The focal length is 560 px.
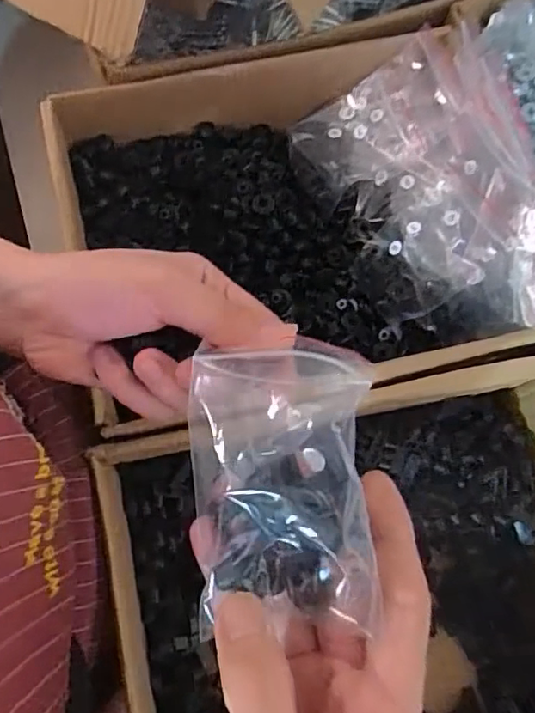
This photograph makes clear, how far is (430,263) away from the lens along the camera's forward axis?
0.432 meters

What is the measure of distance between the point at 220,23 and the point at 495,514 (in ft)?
1.430

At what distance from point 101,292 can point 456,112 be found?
0.297 meters

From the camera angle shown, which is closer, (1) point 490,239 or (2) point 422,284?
(1) point 490,239

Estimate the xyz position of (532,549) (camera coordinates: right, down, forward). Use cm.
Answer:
(18.7, 13.6, 41.5)

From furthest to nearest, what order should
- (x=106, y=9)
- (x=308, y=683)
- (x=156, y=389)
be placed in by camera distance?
(x=106, y=9) → (x=156, y=389) → (x=308, y=683)

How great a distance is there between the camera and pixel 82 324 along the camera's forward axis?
25.0cm

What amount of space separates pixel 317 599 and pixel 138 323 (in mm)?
135

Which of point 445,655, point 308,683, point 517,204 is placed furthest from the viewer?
point 445,655

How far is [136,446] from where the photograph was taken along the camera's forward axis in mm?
334

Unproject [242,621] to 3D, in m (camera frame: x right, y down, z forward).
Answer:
(-0.009, 0.092, 0.199)

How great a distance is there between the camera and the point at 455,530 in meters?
0.425

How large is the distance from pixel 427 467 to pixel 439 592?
97 mm

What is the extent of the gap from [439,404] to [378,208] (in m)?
0.159

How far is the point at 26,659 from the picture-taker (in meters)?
0.219

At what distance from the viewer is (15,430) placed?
0.224 m

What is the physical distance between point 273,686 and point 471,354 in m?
0.252

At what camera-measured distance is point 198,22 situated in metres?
0.452

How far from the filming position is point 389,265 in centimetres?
45.2

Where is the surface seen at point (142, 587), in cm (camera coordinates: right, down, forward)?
(-8.2, 15.0, 36.7)

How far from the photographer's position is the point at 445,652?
0.420m

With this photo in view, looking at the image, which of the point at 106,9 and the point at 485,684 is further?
the point at 485,684

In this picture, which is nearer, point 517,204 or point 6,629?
point 6,629
